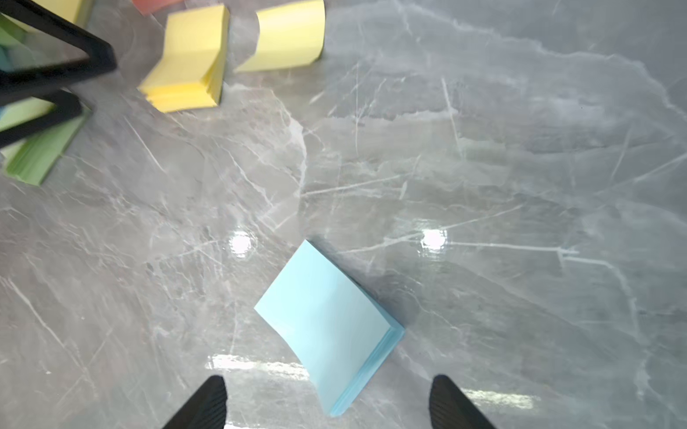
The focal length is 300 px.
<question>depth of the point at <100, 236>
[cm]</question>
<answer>Depth: 22.2 cm.</answer>
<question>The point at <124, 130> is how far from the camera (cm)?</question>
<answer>Roughly 23.6 cm.</answer>
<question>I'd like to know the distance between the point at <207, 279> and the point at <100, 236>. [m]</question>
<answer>Just about 0.103 m.</answer>
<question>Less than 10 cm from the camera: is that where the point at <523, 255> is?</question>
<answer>no</answer>
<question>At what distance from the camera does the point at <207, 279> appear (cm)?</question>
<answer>Depth: 19.9 cm.</answer>
